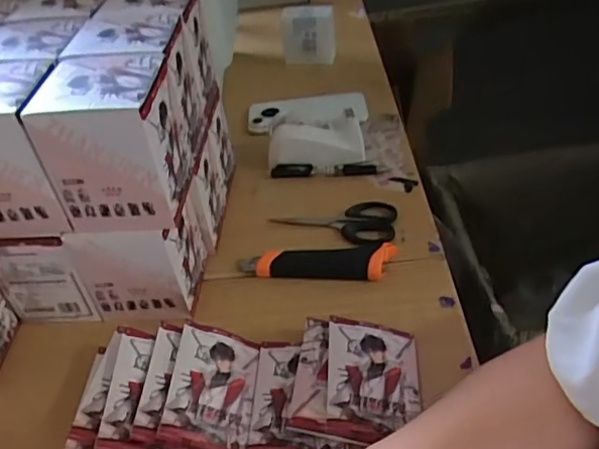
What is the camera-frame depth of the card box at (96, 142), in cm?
45.3
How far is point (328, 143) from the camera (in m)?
0.646
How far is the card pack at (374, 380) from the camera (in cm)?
44.3
